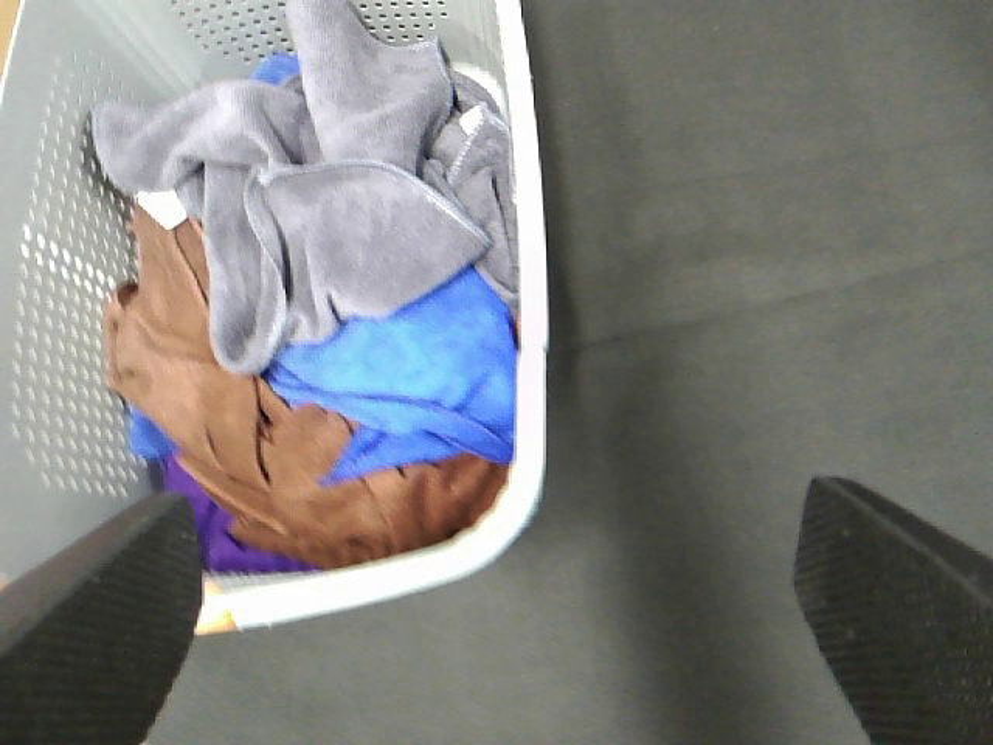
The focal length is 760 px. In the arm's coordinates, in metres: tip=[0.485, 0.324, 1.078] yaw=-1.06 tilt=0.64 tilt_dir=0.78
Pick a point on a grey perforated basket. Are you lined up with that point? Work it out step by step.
Grey perforated basket: pixel (528, 280)
Spot straight below the gripper: (593, 539)
Gap right in the image ≈ -0.018 m
Gap up in the image ≈ 0.107 m
Image right, in the arm's axes = (cos(yaw), sin(yaw)) = (cos(-1.06), sin(-1.06)) = (0.489, -0.872)
Image up, in the arm's axes = (-sin(yaw), cos(yaw)) = (0.872, 0.489)
Move = gap right × image right + gap up × image up = -0.018 × (0.489, -0.872) + 0.107 × (0.872, 0.489) = (0.085, 0.068) m
Target = tip + move = (0.485, 0.324) + (0.085, 0.068) = (0.570, 0.392) m
Length of the move = √(0.085² + 0.068²) = 0.109 m
Lined up (within 0.02 m)? 0.109 ≥ 0.02, so no
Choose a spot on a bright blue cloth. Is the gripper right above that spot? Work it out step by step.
Bright blue cloth: pixel (411, 381)
Spot straight below the gripper: (593, 539)
Gap right in the image ≈ -0.094 m
Gap up in the image ≈ 0.082 m
Image right, in the arm's axes = (cos(yaw), sin(yaw)) = (cos(-1.06), sin(-1.06)) = (0.489, -0.872)
Image up, in the arm's axes = (-sin(yaw), cos(yaw)) = (0.872, 0.489)
Move = gap right × image right + gap up × image up = -0.094 × (0.489, -0.872) + 0.082 × (0.872, 0.489) = (0.026, 0.122) m
Target = tip + move = (0.485, 0.324) + (0.026, 0.122) = (0.511, 0.446) m
Length of the move = √(0.026² + 0.122²) = 0.125 m
Lined up (within 0.02 m)? 0.125 ≥ 0.02, so no
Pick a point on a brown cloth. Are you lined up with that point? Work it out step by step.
Brown cloth: pixel (235, 421)
Spot straight below the gripper: (593, 539)
Gap right in the image ≈ -0.199 m
Gap up in the image ≈ 0.062 m
Image right, in the arm's axes = (cos(yaw), sin(yaw)) = (cos(-1.06), sin(-1.06)) = (0.489, -0.872)
Image up, in the arm's axes = (-sin(yaw), cos(yaw)) = (0.872, 0.489)
Move = gap right × image right + gap up × image up = -0.199 × (0.489, -0.872) + 0.062 × (0.872, 0.489) = (-0.043, 0.204) m
Target = tip + move = (0.485, 0.324) + (-0.043, 0.204) = (0.442, 0.528) m
Length of the move = √((-0.043)² + 0.204²) = 0.208 m
Lined up (within 0.02 m)? 0.208 ≥ 0.02, so no
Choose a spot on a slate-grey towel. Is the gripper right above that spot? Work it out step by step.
Slate-grey towel: pixel (349, 210)
Spot straight below the gripper: (593, 539)
Gap right in the image ≈ -0.125 m
Gap up in the image ≈ 0.173 m
Image right, in the arm's axes = (cos(yaw), sin(yaw)) = (cos(-1.06), sin(-1.06)) = (0.489, -0.872)
Image up, in the arm's axes = (-sin(yaw), cos(yaw)) = (0.872, 0.489)
Move = gap right × image right + gap up × image up = -0.125 × (0.489, -0.872) + 0.173 × (0.872, 0.489) = (0.090, 0.194) m
Target = tip + move = (0.485, 0.324) + (0.090, 0.194) = (0.575, 0.518) m
Length of the move = √(0.090² + 0.194²) = 0.214 m
Lined up (within 0.02 m)? 0.214 ≥ 0.02, so no
